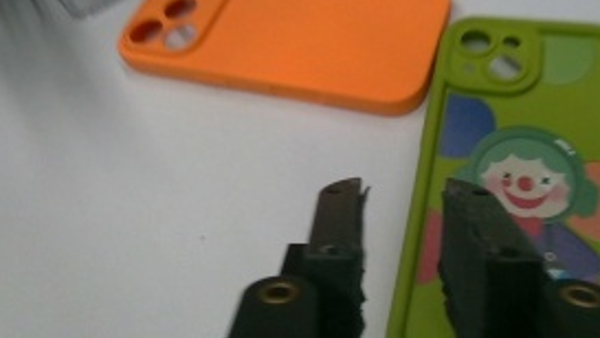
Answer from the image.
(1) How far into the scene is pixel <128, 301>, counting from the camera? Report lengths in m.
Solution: 0.19 m.
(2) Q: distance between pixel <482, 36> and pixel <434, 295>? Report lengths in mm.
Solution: About 113 mm apart.
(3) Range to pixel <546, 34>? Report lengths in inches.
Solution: Roughly 7 in from the viewpoint.
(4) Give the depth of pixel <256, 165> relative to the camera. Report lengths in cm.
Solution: It's about 21 cm away.
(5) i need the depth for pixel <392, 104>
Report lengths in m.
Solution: About 0.19 m from the camera.
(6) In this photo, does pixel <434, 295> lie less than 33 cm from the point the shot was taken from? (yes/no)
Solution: yes
